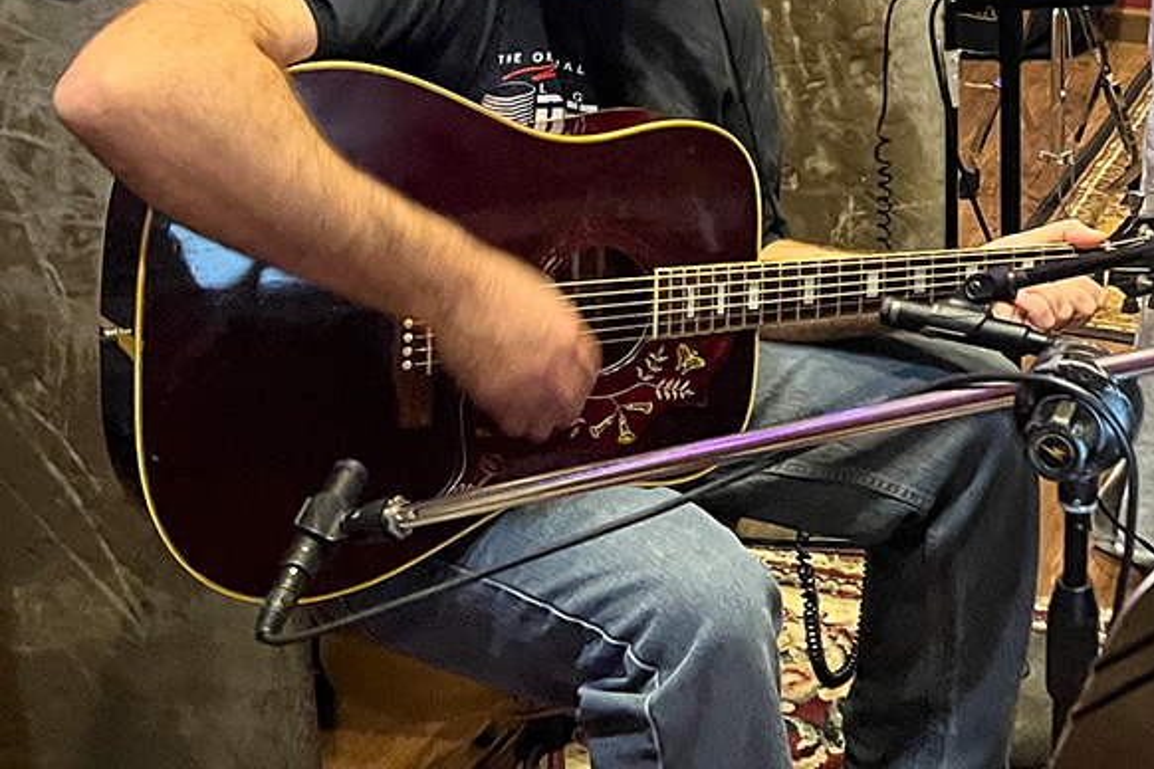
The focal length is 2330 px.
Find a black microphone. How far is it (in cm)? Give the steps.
Position in the image: (310, 544)
Edges: (258, 639), (355, 462)
Size in the image = √((355 - 258)² + (639 - 462)²) = 202 px
True size ≈ 14.3 cm
Distance = focal length × true size / size in the image = 2330 × 14.3 / 202 = 164.9 cm
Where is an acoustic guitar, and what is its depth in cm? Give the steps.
Position in the image: (381, 389)
Edges: (112, 413), (1063, 246)
Size in the image = √((1063 - 112)² + (413 - 246)²) = 966 px
True size ≈ 77.9 cm
Distance = focal length × true size / size in the image = 2330 × 77.9 / 966 = 187.9 cm
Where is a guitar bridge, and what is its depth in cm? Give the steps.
Position in the image: (415, 373)
Edges: (415, 322), (415, 427)
Size in the image = 427 - 322 = 105 px
True size ≈ 8.5 cm
Distance = focal length × true size / size in the image = 2330 × 8.5 / 105 = 188.6 cm
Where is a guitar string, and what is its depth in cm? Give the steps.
Position in the image: (780, 292)
Edges: (417, 333), (1137, 238)
Size in the image = √((1137 - 417)² + (333 - 238)²) = 726 px
True size ≈ 66.2 cm
Distance = focal length × true size / size in the image = 2330 × 66.2 / 726 = 212.5 cm
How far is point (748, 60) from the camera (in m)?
2.298
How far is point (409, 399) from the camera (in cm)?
187.6
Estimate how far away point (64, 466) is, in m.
1.962
